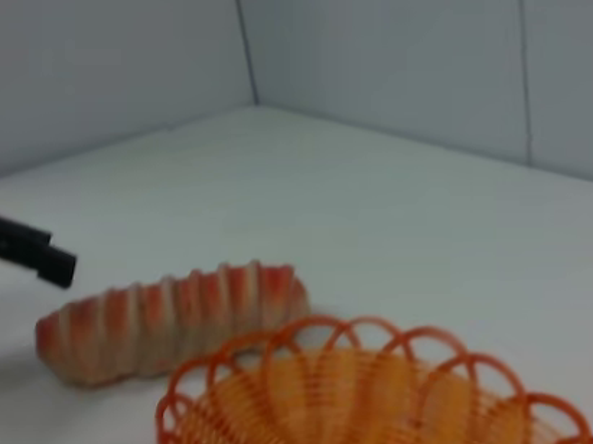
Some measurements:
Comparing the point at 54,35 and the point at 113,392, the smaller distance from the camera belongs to the point at 113,392.
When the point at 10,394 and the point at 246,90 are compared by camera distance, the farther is the point at 246,90.
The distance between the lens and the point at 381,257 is 0.559 m.
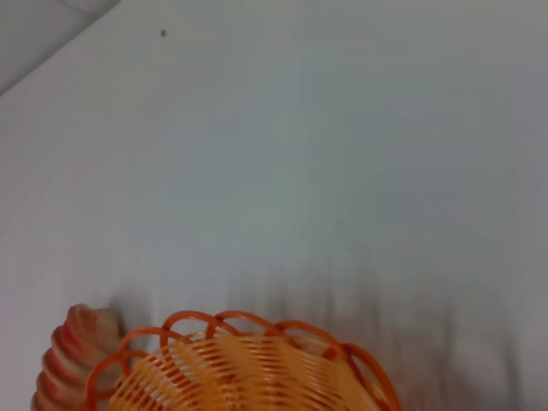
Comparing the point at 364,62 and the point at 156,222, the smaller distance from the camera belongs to the point at 364,62.
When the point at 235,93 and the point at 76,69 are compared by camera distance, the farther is the point at 76,69.
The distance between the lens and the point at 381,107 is 0.239 m.
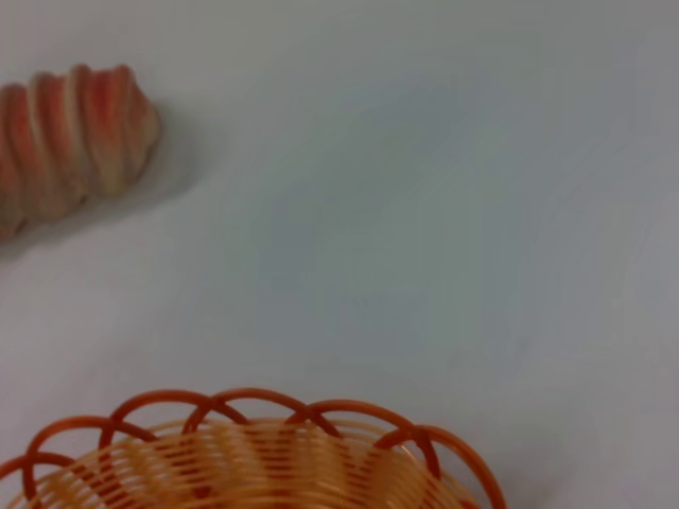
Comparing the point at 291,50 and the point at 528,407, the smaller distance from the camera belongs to the point at 528,407.
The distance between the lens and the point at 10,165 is 0.265 m.
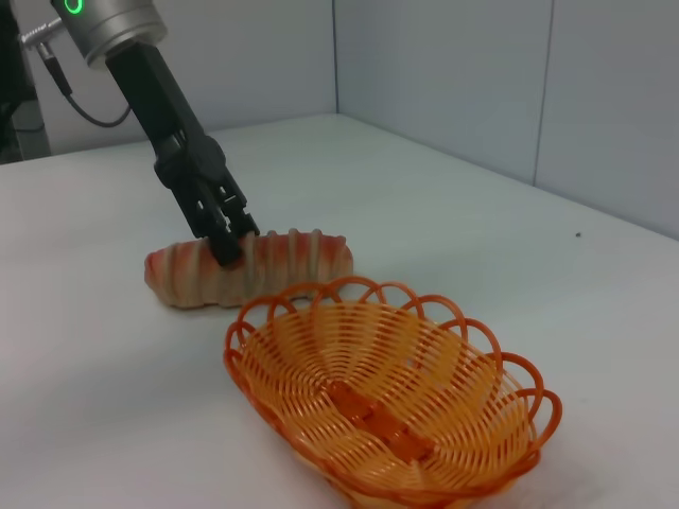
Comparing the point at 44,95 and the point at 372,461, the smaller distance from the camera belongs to the point at 372,461.
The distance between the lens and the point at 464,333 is 0.341 m.
